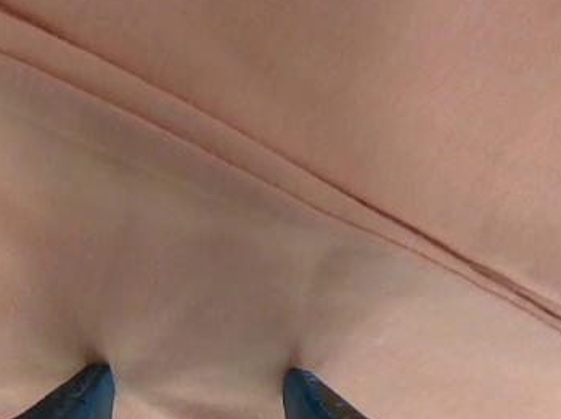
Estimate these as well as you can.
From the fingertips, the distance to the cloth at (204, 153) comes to 0.06 meters.
